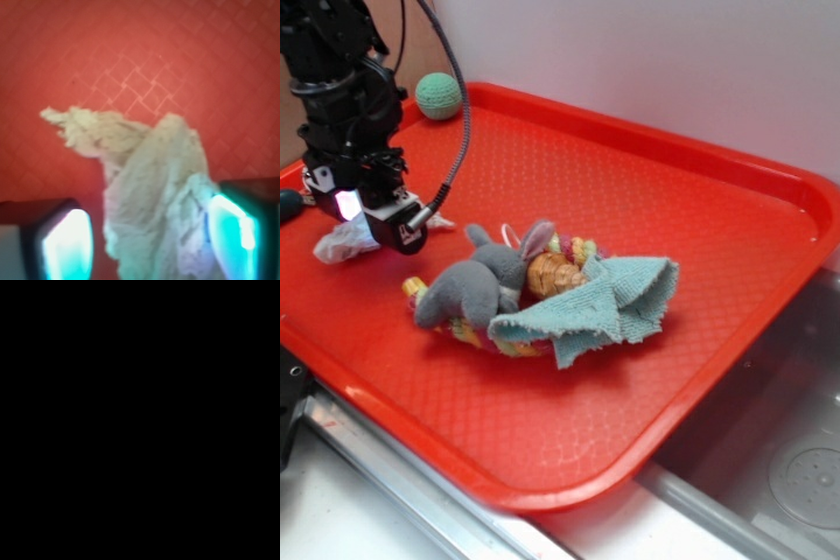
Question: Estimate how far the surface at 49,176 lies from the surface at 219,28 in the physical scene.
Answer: As the crow flies, the surface at 219,28 to the surface at 49,176 is 9.1 cm.

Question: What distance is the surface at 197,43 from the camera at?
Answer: The photo places the surface at 197,43 at a depth of 7.6 cm.

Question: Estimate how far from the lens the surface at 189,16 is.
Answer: The estimated depth of the surface at 189,16 from the camera is 7.6 cm.

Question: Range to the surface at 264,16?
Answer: The surface at 264,16 lies at roughly 7.6 cm from the camera.

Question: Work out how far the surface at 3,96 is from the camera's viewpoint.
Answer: The distance between the lens and the surface at 3,96 is 7.4 cm.

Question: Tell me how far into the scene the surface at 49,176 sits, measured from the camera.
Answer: From where the picture was taken, the surface at 49,176 is about 7.5 cm away.

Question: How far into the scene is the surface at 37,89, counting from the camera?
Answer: From where the picture was taken, the surface at 37,89 is about 7.5 cm away.

